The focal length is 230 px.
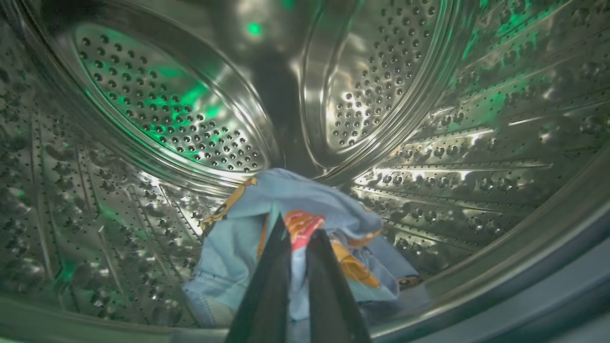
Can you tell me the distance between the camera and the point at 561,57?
0.674ft
